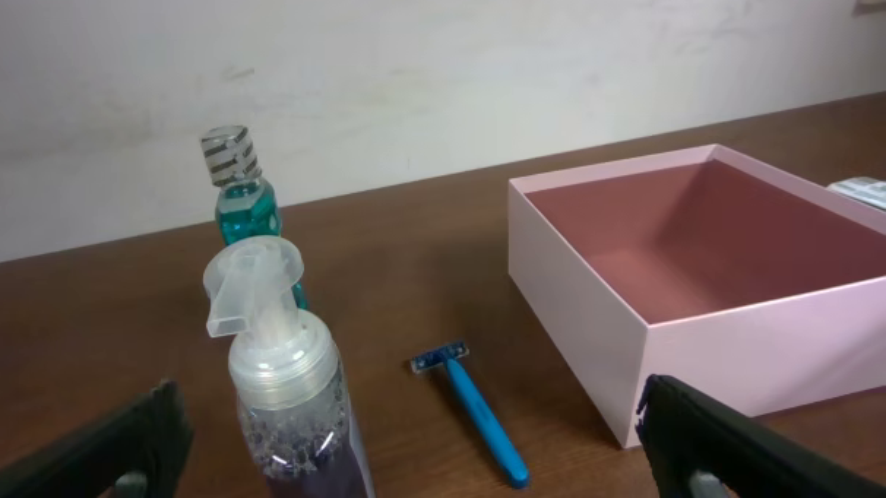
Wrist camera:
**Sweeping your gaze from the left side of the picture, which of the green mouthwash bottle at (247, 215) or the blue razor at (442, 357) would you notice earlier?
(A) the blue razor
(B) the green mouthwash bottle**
B

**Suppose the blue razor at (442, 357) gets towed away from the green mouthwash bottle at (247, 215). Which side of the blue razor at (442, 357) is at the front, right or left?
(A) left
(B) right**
B

